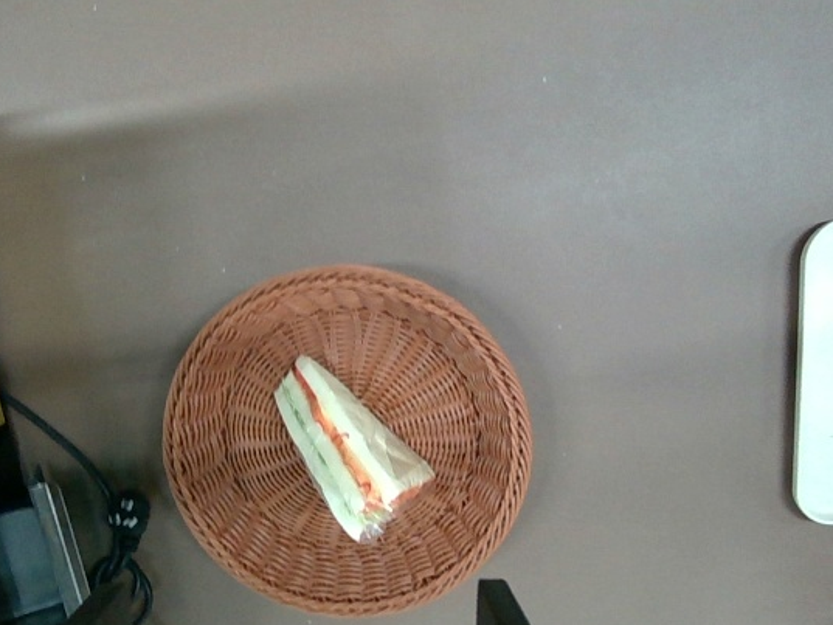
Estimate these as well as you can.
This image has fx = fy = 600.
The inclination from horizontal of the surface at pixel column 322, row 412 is 32°.
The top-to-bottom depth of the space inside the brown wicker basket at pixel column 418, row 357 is 4.6 cm.
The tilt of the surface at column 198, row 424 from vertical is 39°.
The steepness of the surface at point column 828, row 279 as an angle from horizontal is 6°.
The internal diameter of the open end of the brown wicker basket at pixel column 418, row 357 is 26.4 cm.
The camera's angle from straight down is 6°.
